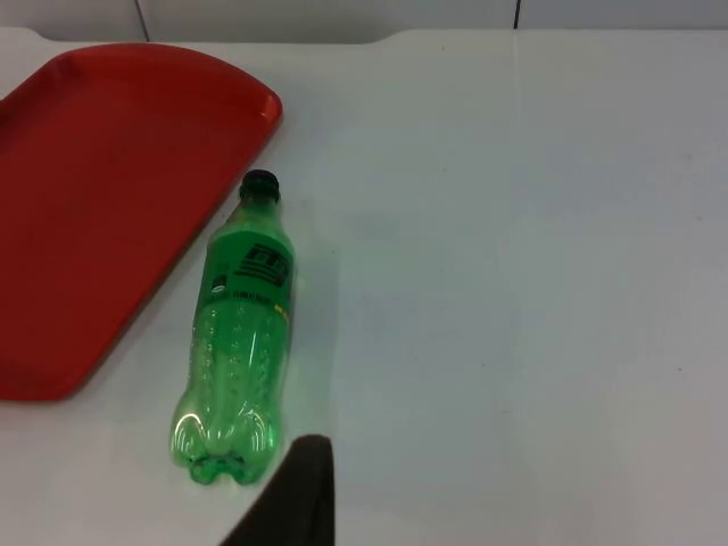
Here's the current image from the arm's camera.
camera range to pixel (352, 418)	44.0 centimeters
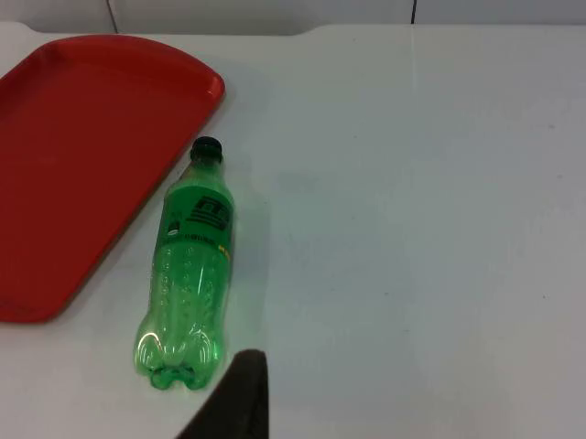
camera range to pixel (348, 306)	45.6 centimeters
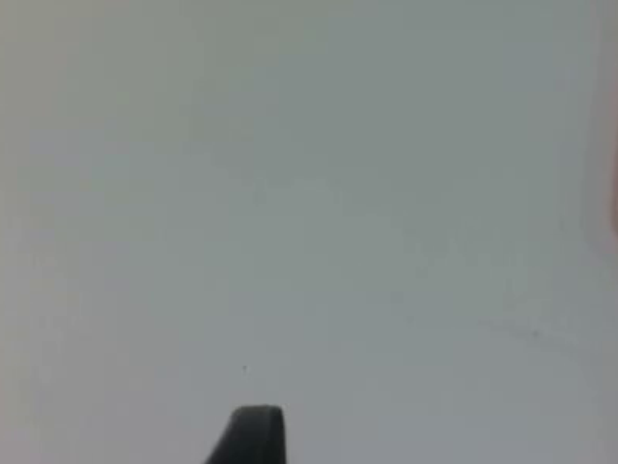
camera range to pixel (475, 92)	55.9 centimeters
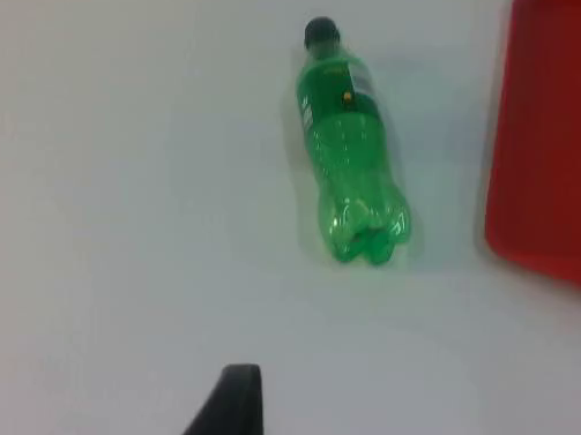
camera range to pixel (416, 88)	61.1 centimeters
